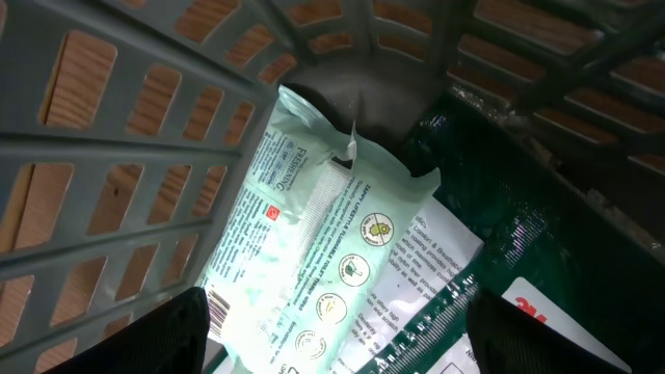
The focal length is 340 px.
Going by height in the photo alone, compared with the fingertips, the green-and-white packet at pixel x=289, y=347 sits lower.
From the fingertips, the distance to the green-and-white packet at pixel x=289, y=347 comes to 7 centimeters.
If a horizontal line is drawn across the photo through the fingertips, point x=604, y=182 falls above it.
